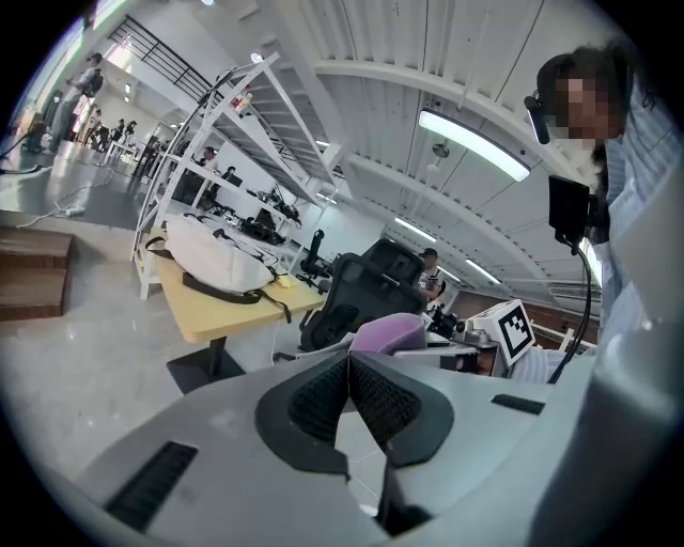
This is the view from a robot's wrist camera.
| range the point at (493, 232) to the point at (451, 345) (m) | 3.61 |
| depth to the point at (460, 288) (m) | 4.65 |
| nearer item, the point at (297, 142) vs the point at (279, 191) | point at (297, 142) |
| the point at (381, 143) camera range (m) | 2.29 |
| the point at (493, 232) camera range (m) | 2.43 |
